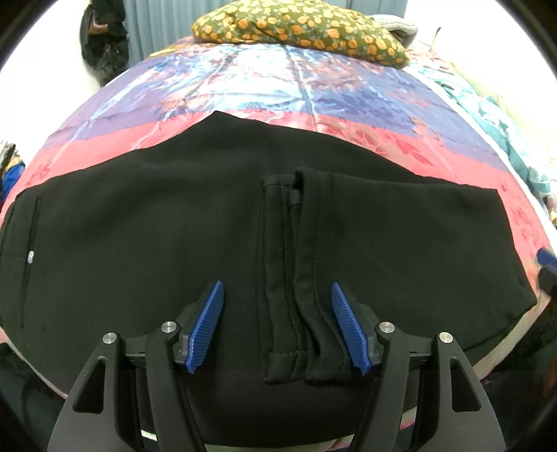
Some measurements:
What's the camera's distance to point (264,76)? Answer in millimeters. No need to be exact.
Answer:
Relative to the camera, point (264,76) sits at a depth of 352 mm.
Point (326,57) is how far from the camera? Answer in millimeters. No need to be exact.
Answer:
The photo places point (326,57) at a depth of 562 mm.
Less than 100 mm from the camera: is that where point (197,179) is? Answer yes or no.
Answer:
no
How far is point (329,337) to the leg cuffs at (299,306)? Answer in millimeters. No need to be exact.
Answer:
The straight-line distance between point (329,337) and the leg cuffs at (299,306) is 21 mm.
Point (301,216) closer than 60 mm to the lens? Answer yes or no.
Answer:
no
What's the camera's distance to the leg cuffs at (299,306)? Answer in millimeters. No need to be exact.
Answer:
The depth of the leg cuffs at (299,306) is 98 mm.
hey which is further back, point (329,337) or point (154,242)
Answer:
Comparing point (154,242) and point (329,337), the more distant object is point (154,242).
